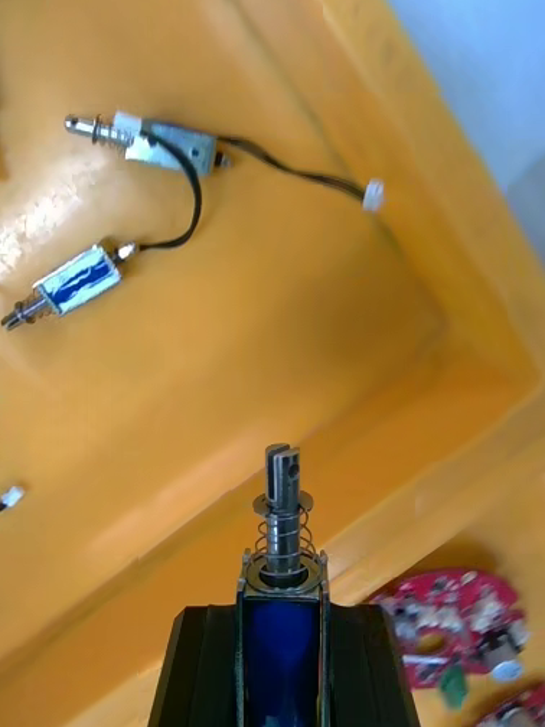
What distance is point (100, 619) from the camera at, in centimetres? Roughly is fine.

25 centimetres

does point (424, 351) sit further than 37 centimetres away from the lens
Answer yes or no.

No

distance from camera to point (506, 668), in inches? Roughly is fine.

11 inches

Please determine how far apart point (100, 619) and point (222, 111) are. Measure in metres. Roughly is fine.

0.22 metres

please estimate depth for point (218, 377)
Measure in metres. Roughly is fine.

0.24 metres

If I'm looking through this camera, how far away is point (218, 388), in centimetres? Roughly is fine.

24 centimetres

